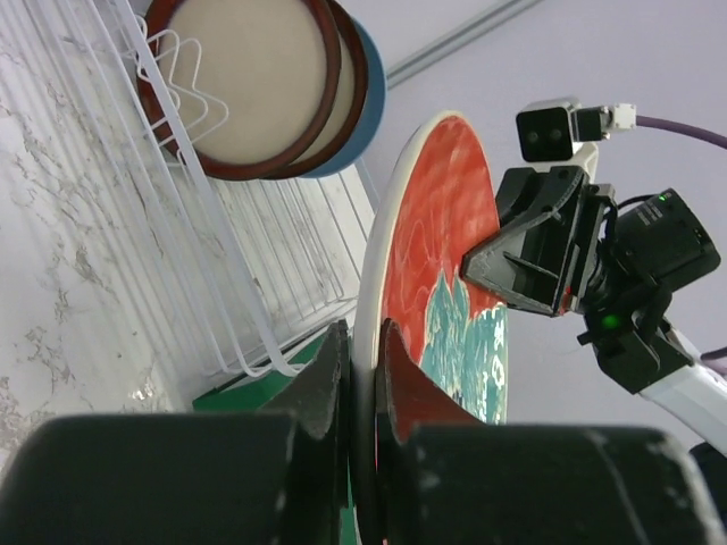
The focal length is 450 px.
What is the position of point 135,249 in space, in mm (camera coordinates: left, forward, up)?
(200, 378, 21)

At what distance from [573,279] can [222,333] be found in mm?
314

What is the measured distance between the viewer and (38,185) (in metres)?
0.325

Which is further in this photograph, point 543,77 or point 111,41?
point 543,77

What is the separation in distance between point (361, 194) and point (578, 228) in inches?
22.79

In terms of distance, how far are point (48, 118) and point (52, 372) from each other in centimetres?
20.3

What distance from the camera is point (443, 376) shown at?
22.1cm

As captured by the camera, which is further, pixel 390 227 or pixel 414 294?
pixel 414 294

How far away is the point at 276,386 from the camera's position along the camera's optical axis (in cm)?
35.5

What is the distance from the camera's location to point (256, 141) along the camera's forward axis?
1.353ft

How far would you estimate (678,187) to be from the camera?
28.56 inches

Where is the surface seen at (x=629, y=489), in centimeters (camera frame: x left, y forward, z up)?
(-1.8, 3.0, -1.5)

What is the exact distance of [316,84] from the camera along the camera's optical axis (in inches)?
15.55

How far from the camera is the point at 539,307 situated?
0.906ft

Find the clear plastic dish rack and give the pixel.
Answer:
[226, 260]

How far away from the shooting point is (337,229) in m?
0.713

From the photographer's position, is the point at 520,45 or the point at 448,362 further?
the point at 520,45

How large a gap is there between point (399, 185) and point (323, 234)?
1.783ft
